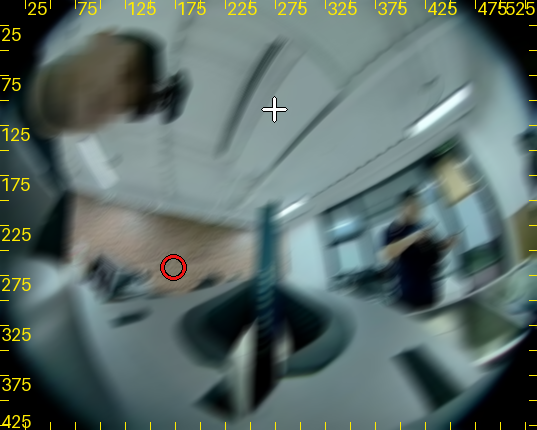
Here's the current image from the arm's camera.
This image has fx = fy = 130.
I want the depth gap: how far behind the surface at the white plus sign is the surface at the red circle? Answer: 1.27 metres
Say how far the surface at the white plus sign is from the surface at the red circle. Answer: 3.40 metres
